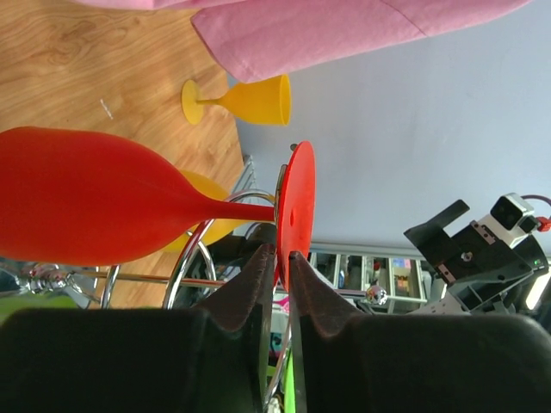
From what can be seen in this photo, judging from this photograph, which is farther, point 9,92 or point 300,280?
point 9,92

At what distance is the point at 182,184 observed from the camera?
0.579 feet

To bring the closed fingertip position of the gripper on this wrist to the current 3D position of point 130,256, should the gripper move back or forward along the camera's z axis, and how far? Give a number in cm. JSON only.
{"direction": "forward", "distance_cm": 3.4}

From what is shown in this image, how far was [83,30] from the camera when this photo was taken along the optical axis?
351 mm

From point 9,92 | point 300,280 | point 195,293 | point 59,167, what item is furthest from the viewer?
point 195,293

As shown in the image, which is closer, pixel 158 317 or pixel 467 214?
pixel 158 317

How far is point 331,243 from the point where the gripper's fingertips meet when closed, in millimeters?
890

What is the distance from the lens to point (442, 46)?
653 millimetres

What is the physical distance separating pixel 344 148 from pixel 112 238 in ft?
2.368

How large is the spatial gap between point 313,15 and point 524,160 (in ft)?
2.254

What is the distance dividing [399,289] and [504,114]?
441.6cm

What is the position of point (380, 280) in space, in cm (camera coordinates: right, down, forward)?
(143.9, 101.5, 482.8)

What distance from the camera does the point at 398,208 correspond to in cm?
90.0

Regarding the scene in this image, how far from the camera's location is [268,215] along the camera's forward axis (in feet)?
0.537

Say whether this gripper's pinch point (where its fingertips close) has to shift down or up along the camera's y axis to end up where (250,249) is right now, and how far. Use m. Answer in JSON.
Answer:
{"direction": "down", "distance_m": 0.054}

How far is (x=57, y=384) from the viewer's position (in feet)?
0.097

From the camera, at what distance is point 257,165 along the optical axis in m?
0.915

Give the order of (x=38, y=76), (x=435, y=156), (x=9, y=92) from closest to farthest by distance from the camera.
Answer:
(x=9, y=92) → (x=38, y=76) → (x=435, y=156)

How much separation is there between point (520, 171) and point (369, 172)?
1.110ft

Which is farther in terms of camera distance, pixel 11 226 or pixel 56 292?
pixel 56 292

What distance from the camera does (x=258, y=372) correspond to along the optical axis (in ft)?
0.214

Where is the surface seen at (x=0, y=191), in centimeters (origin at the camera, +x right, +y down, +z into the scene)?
(-13.6, -0.9, 16.1)

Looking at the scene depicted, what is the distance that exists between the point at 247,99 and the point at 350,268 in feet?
15.479

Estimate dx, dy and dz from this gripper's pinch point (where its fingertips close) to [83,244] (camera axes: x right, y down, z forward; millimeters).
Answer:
(-102, 0, 23)

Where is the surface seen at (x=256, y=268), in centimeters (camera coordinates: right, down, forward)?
(-0.8, 1.9, 11.0)

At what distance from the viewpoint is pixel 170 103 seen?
51.6cm

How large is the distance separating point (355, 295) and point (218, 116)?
0.557 m
